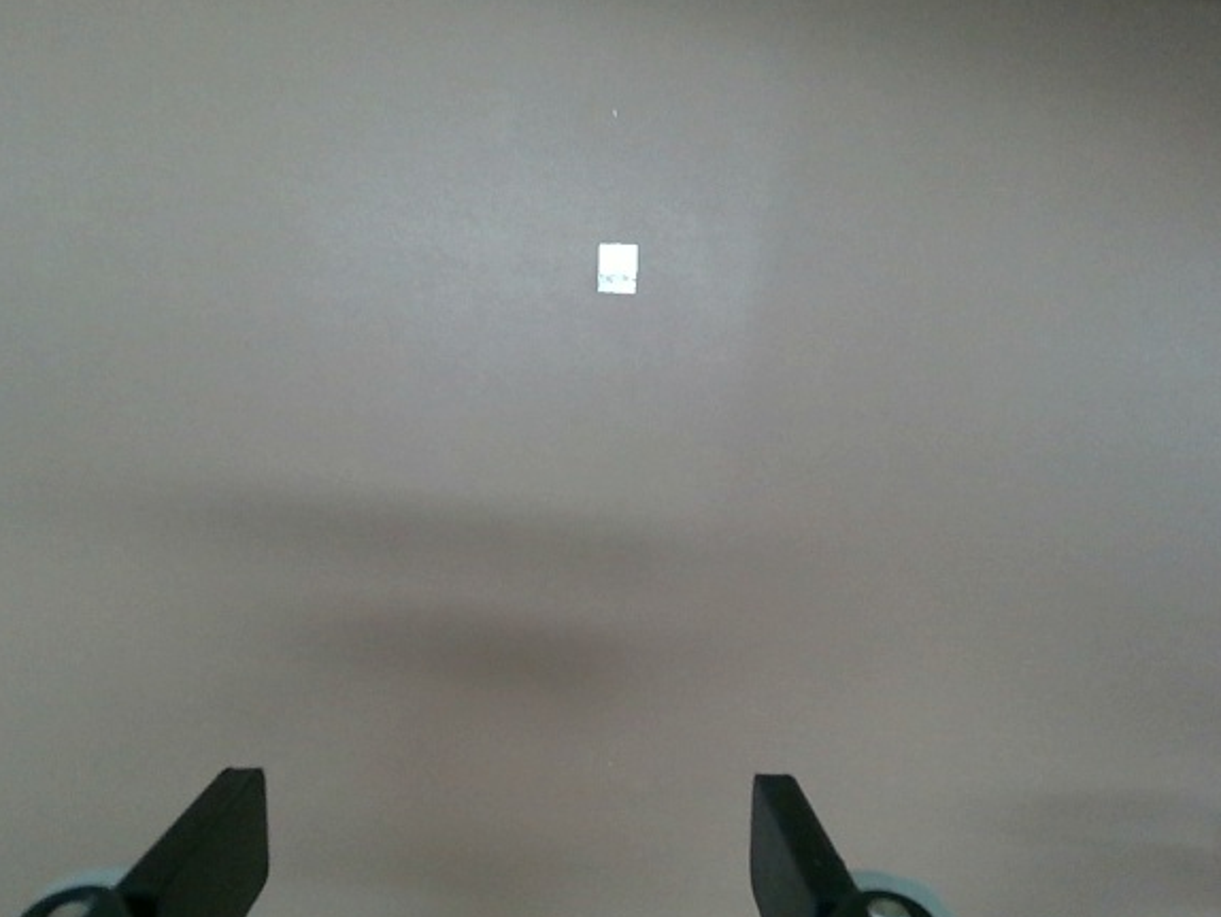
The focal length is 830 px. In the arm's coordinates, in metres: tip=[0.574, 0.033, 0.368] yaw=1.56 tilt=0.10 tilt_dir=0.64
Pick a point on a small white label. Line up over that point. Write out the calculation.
Small white label: at (617, 269)
Going straight down, the gripper lands at: (513, 477)
Error right in the picture ≈ 0.070 m
Error up in the picture ≈ 0.131 m
Picture right, in the arm's axes = (cos(yaw), sin(yaw)) = (cos(1.56), sin(1.56)) = (0.011, 1.000)
Picture up, in the arm's axes = (-sin(yaw), cos(yaw)) = (-1.000, 0.011)
Move = error right × picture right + error up × picture up = 0.070 × (0.011, 1.000) + 0.131 × (-1.000, 0.011) = (-0.130, 0.071) m
Goal = tip + move = (0.574, 0.033) + (-0.130, 0.071) = (0.444, 0.104) m
Length of the move = √((-0.130)² + 0.071²) = 0.148 m
Lined up before the move (within 0.02 m)? 0.148 ≥ 0.02, so no
